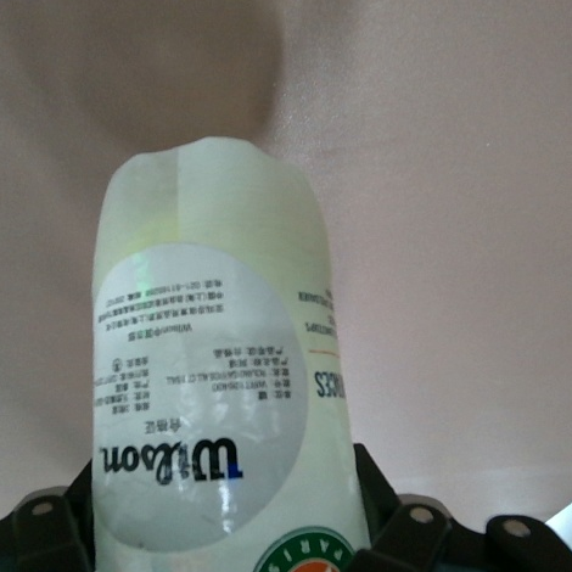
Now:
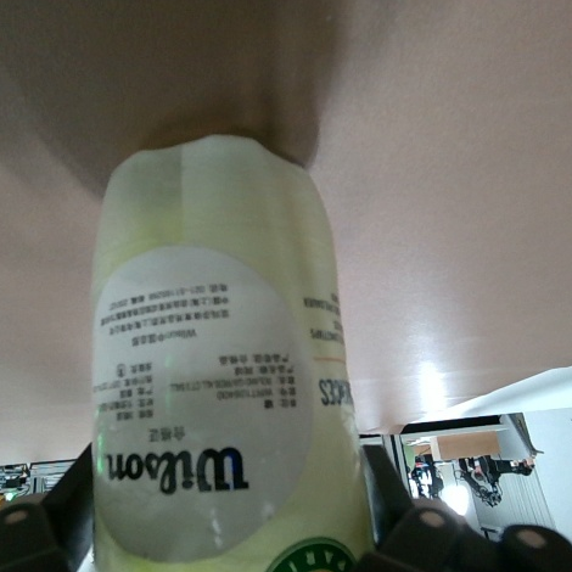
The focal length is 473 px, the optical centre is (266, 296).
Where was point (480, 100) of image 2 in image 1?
[401, 137]
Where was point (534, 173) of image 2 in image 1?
[471, 200]
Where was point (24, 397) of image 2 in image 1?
hidden
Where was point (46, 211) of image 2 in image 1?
hidden
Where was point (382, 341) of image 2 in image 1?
[407, 412]
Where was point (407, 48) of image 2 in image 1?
[336, 102]
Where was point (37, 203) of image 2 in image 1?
hidden
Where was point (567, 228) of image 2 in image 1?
[528, 258]
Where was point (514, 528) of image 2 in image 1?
on the gripper
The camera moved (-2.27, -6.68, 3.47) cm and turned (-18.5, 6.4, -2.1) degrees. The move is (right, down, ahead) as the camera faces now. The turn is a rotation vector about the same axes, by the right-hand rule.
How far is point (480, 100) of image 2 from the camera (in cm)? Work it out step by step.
Match in image 1: (401, 137)
Lens distortion: small
With the camera's turn undone = (401, 137) rotated by (18.5, -6.4, 2.1) degrees = (374, -48)
Parallax in y = -48 - 100 = -148 px
Pixels from centre = -48 - 296 = -344 px
Depth = (focal length * move down - pixels from centre * move ahead) / parallax = (473 * (-6.68) - (-344) * 3.47) / (-148) = (-3159.64 - (-1193.68)) / (-148) = -1965.96 / (-148) = 13.3 cm
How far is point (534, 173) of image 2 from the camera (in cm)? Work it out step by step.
Match in image 1: (471, 200)
Lens distortion: small
With the camera's turn undone = (471, 200) rotated by (18.5, -6.4, 2.1) degrees = (438, 40)
Parallax in y = 40 - 173 = -133 px
Pixels from centre = 40 - 296 = -256 px
Depth = (focal length * move down - pixels from centre * move ahead) / parallax = (473 * (-6.68) - (-256) * 3.47) / (-133) = (-3159.64 - (-888.32)) / (-133) = -2271.32 / (-133) = 17.1 cm
